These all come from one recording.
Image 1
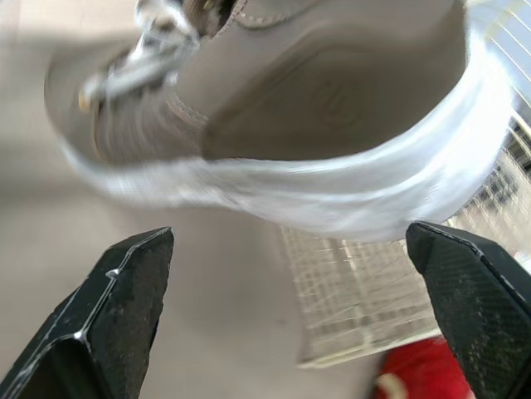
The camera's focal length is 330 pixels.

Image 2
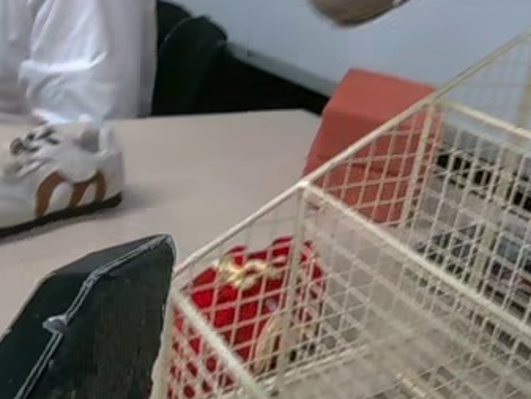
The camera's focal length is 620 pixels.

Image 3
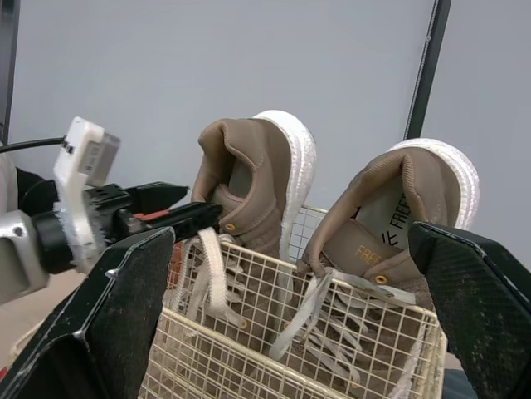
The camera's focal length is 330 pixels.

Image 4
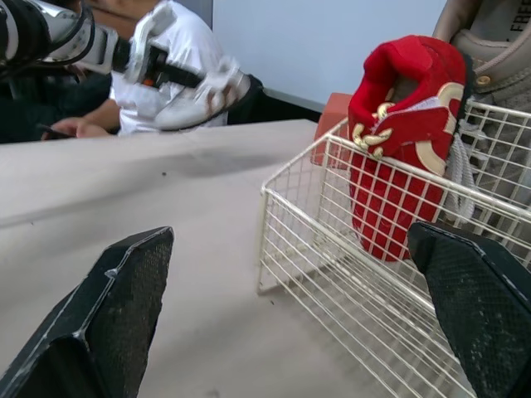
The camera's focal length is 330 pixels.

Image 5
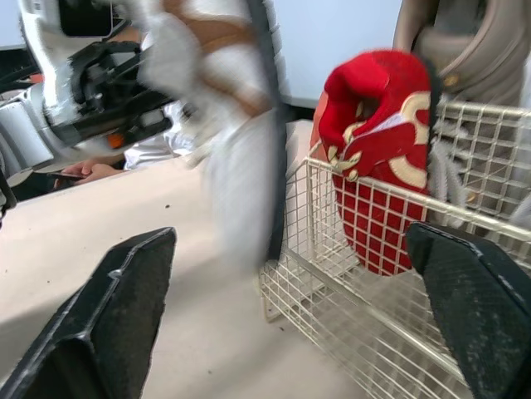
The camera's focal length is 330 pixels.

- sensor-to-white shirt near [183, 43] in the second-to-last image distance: 31.6 in.
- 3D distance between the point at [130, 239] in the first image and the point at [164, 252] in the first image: 0.6 in.
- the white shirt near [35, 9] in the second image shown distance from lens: 34.3 in.
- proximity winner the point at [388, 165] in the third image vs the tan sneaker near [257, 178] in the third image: The point at [388, 165] in the third image.
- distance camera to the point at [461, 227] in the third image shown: 8.9 in.
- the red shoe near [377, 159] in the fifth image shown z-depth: 8.0 in.
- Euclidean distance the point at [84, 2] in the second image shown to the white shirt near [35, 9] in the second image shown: 3.0 in.
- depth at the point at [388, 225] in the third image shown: 9.4 in.
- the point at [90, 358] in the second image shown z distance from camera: 2.9 in.
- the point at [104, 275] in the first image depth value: 2.7 in.
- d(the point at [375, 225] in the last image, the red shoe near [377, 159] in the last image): 1.9 in.
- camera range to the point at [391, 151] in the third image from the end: 8.5 in.
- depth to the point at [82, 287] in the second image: 2.9 in.
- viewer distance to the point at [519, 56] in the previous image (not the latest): 8.0 in.
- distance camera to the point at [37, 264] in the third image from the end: 7.9 in.
